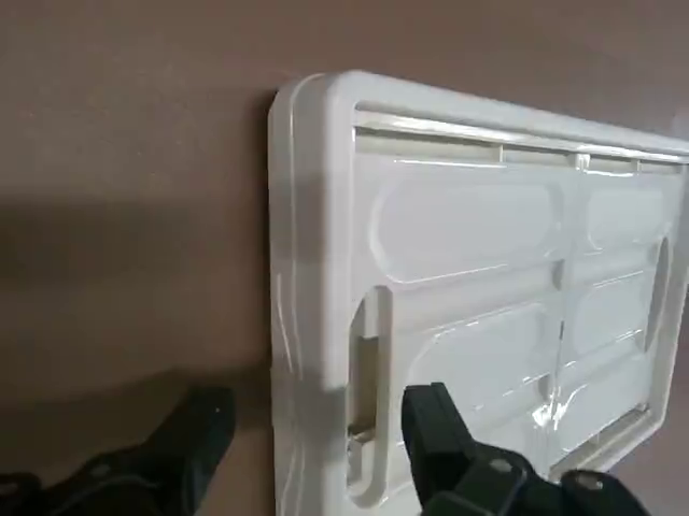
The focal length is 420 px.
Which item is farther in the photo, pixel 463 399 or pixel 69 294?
pixel 463 399

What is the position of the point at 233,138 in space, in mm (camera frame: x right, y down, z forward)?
(-47, -51, 171)

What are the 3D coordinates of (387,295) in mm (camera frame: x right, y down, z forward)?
(18, 15, 190)

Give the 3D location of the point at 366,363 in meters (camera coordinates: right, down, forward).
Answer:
(0.009, 0.048, 0.197)

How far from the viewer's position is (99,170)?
145mm

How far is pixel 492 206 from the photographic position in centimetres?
22.5

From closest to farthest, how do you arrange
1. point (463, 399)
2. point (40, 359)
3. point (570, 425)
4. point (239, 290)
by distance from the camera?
point (40, 359), point (239, 290), point (463, 399), point (570, 425)

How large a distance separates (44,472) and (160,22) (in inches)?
6.64

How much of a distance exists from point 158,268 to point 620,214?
33.0 centimetres

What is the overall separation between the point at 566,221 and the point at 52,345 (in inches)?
11.28

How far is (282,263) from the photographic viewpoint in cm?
17.2

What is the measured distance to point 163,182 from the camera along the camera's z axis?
158 mm

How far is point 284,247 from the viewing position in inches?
6.69

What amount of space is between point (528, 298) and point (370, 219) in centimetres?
14.2

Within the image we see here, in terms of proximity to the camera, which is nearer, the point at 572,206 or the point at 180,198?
the point at 180,198

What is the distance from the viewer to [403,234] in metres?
0.189

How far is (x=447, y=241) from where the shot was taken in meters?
0.208

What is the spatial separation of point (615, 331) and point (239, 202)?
0.339 m

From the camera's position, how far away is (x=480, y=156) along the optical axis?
0.688ft

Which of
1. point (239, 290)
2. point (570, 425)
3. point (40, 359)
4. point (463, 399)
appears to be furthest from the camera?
point (570, 425)

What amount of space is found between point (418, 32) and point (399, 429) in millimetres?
206

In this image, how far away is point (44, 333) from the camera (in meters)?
0.143

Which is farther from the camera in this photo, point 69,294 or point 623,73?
point 623,73
